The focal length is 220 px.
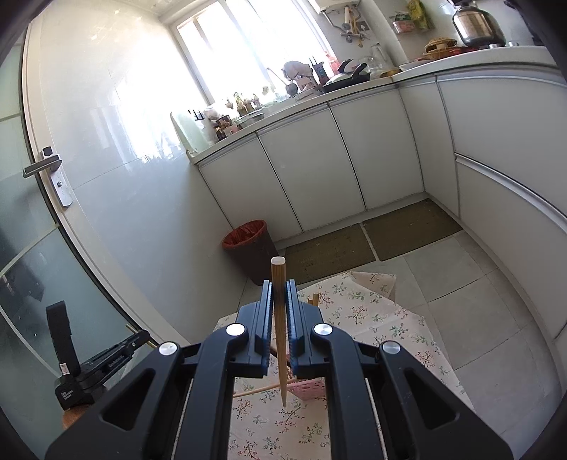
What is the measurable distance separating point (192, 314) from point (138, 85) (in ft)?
3.881

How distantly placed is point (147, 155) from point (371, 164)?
1117 millimetres

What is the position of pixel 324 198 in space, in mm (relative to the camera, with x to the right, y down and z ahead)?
(252, -197, 1199)

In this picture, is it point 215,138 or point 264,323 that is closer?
point 264,323

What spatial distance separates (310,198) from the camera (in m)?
1.207

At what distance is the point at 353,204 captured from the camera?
120.2 centimetres

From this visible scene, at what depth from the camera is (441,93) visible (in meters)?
0.508

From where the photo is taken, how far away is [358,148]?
1.025m

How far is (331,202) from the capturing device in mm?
1208

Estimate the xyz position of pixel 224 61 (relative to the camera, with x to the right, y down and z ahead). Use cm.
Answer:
(-46.0, -142.5, 134.5)

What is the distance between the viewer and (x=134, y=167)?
28.05 inches

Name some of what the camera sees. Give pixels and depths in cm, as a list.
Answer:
- pink holder (312, 388): 32.0 cm

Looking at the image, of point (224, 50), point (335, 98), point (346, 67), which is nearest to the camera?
point (335, 98)

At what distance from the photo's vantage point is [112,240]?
0.553 m

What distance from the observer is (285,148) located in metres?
1.073

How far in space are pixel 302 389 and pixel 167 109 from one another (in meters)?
1.392

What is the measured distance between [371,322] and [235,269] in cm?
91.0

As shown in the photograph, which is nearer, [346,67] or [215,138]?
[346,67]
